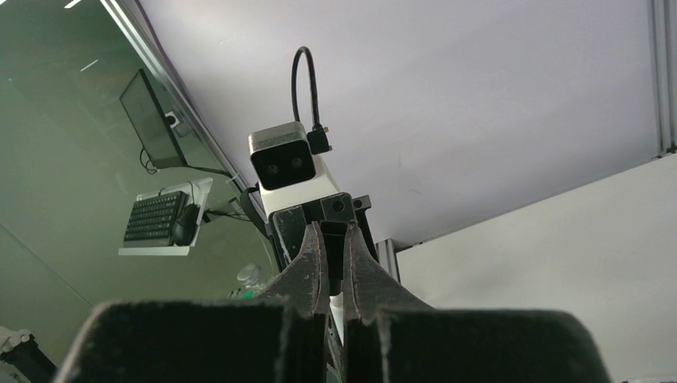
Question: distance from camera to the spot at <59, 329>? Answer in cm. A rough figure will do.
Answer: 148cm.

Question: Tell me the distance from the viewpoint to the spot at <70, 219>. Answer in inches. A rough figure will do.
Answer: 48in.

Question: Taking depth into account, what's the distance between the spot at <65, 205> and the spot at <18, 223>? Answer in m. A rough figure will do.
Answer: 0.19m.

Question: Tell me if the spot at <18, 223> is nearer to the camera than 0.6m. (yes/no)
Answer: No.

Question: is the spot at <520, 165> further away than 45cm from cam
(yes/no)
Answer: Yes.

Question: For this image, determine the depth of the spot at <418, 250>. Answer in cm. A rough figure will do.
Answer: 91cm.

